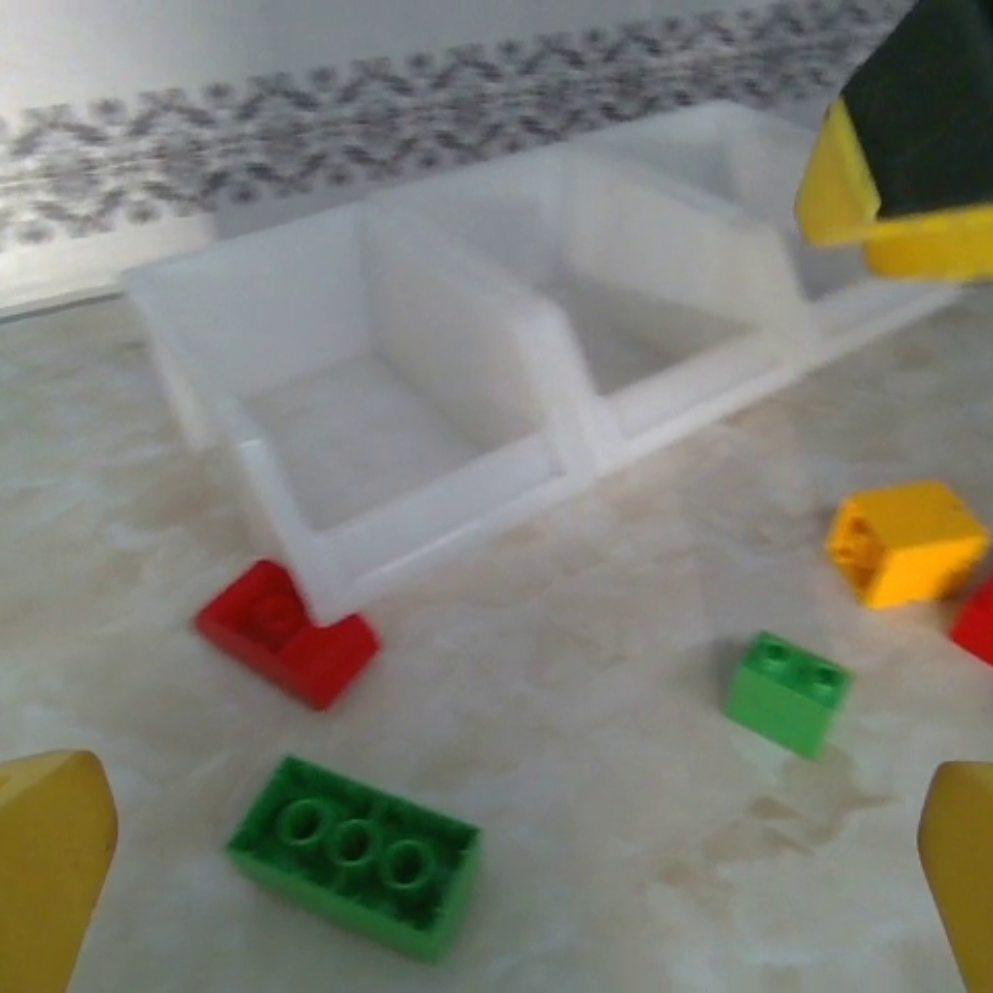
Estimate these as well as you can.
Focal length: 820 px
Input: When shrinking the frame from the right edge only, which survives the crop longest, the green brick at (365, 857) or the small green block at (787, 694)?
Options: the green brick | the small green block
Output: the green brick
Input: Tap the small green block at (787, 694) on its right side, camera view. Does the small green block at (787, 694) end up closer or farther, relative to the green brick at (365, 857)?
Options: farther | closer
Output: closer
